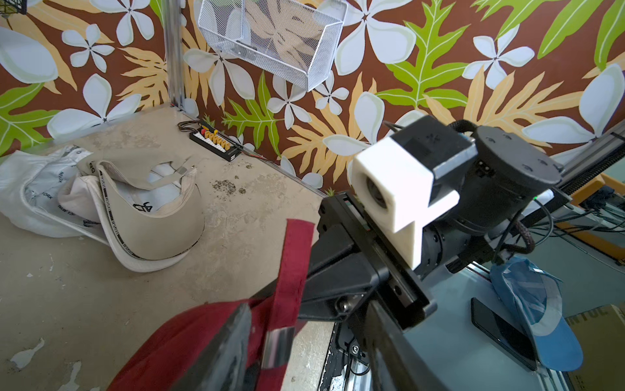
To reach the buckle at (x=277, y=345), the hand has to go left.
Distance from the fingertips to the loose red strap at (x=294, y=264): 29 mm.
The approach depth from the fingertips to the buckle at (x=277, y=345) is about 10 mm.
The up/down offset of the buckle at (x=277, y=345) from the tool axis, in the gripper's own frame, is 38 mm down.
